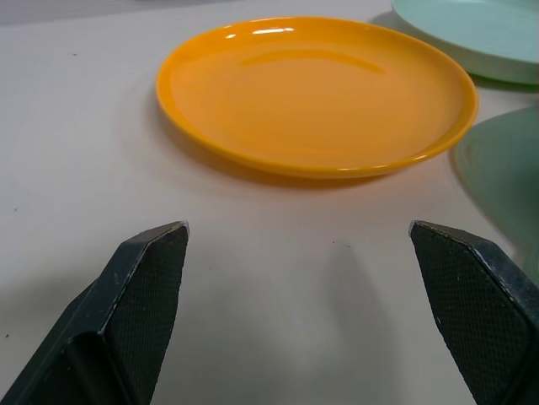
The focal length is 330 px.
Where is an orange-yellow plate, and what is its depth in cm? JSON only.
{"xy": [316, 94], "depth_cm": 22.9}
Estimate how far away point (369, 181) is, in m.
0.173
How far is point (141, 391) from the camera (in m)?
0.067
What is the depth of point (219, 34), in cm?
25.9
